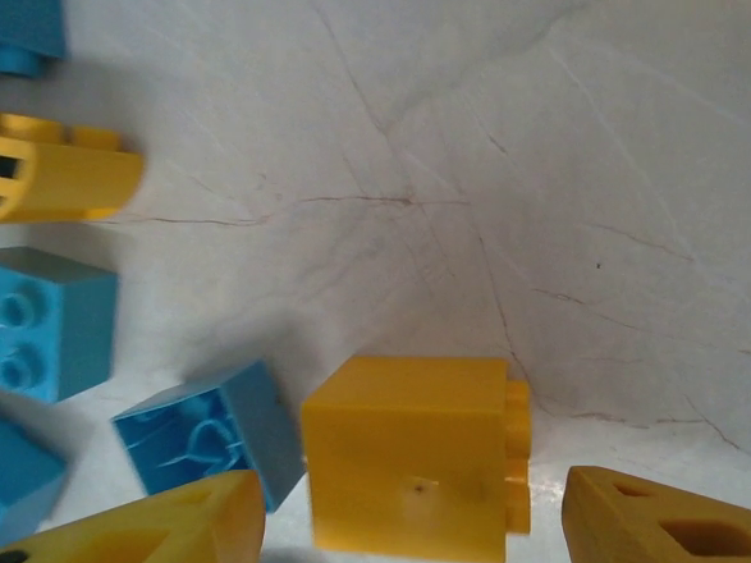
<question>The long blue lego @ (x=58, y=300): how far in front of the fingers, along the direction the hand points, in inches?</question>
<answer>1.5 inches.</answer>
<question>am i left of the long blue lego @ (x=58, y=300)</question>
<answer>No.</answer>
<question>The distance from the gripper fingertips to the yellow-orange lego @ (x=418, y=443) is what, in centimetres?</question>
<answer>1.0 centimetres.</answer>
